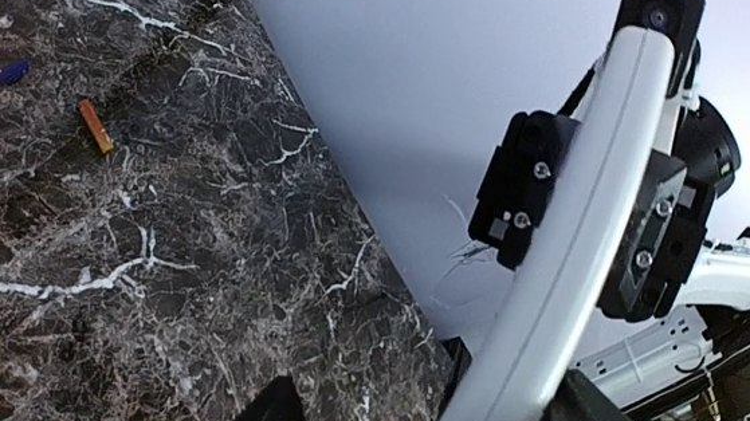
**In a straight line, how far is the orange battery at (94, 126) from the fingertips? Reply in plain English.**
About 30.9 centimeters from the orange battery at (94, 126).

